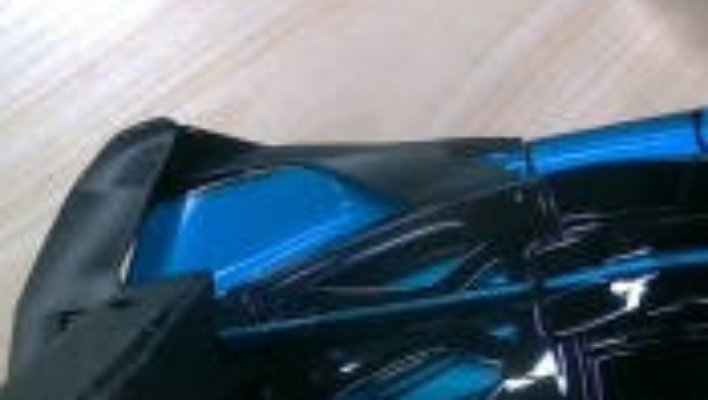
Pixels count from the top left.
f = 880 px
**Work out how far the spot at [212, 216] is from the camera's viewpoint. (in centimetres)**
approximately 12 cm

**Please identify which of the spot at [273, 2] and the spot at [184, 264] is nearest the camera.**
the spot at [184, 264]

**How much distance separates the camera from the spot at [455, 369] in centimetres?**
approximately 10 cm

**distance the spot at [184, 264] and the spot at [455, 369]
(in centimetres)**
approximately 4 cm

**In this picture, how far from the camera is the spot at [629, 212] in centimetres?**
approximately 10 cm

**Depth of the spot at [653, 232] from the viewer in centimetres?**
approximately 10 cm

